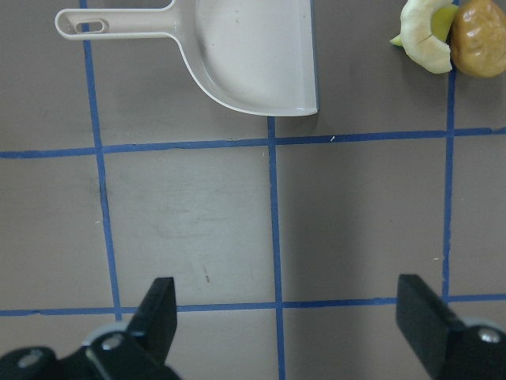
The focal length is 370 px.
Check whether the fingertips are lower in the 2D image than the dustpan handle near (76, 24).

yes

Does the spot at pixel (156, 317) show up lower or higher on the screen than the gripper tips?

lower

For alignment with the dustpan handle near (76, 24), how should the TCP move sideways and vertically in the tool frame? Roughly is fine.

220 mm to the left and 165 mm up

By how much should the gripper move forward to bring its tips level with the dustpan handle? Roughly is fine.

281 mm

